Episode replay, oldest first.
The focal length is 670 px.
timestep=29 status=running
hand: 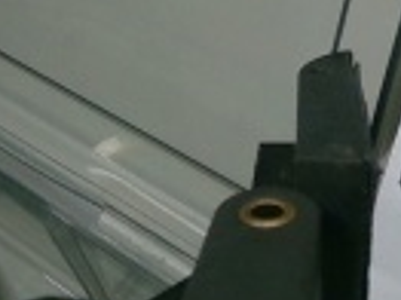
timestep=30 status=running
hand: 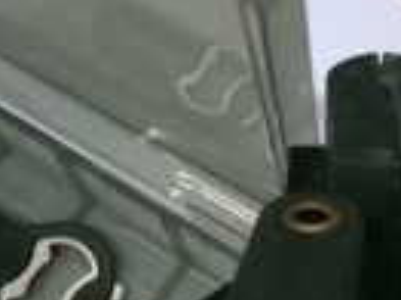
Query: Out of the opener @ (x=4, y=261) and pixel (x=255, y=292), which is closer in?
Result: Looks like pixel (x=255, y=292).
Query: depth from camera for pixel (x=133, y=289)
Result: Pixel (x=133, y=289) sits about 25.7 centimeters away.
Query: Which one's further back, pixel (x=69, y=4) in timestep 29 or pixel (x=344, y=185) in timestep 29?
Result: Probably pixel (x=69, y=4) in timestep 29.
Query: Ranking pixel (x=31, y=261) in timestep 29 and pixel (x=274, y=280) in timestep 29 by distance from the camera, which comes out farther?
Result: Pixel (x=31, y=261) in timestep 29 is deeper.
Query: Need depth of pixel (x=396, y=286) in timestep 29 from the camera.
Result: Close to 15.7 centimeters.
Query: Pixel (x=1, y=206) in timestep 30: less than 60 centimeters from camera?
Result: yes
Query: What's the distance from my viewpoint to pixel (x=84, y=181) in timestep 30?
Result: About 27.6 centimeters from the camera.
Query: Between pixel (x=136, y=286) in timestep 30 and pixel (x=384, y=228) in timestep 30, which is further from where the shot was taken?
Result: Pixel (x=136, y=286) in timestep 30 is deeper.
